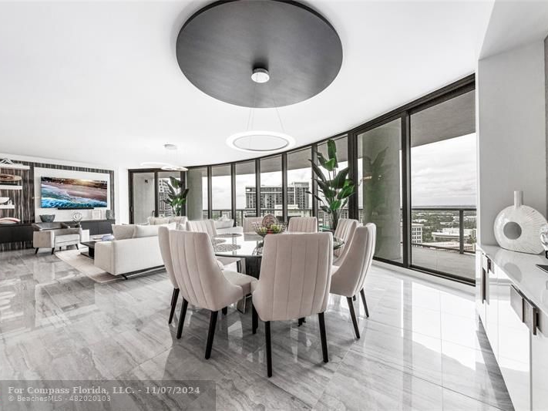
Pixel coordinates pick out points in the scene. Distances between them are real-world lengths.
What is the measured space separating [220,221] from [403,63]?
487 centimetres

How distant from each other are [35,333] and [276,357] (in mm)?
2132

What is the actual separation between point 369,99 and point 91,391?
4.05 metres

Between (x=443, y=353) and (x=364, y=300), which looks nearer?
(x=443, y=353)

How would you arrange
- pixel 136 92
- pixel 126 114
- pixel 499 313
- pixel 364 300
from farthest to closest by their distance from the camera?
pixel 126 114, pixel 136 92, pixel 364 300, pixel 499 313

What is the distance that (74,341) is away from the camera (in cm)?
193

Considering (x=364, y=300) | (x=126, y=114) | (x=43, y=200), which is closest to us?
(x=364, y=300)

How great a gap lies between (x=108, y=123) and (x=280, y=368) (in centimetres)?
469

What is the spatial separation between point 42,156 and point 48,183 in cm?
77

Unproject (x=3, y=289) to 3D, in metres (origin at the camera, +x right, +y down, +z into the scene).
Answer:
(-3.65, 1.13, 3.15)

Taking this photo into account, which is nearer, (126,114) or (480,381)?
(480,381)

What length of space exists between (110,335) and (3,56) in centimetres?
283

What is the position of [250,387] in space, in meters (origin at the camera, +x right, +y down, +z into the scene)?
(-0.15, 1.12, 1.45)

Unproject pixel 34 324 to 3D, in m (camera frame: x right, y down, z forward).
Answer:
(-2.28, 1.13, 2.23)

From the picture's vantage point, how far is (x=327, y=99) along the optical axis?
3.26 meters

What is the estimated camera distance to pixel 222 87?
2618mm

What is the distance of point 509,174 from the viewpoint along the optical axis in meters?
2.06

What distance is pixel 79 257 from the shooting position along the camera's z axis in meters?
5.10

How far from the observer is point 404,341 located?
6.28 ft

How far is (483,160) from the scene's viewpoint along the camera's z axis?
211 cm

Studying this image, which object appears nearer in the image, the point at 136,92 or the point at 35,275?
the point at 136,92

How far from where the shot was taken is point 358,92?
3.08m

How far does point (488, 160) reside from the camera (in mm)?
2098
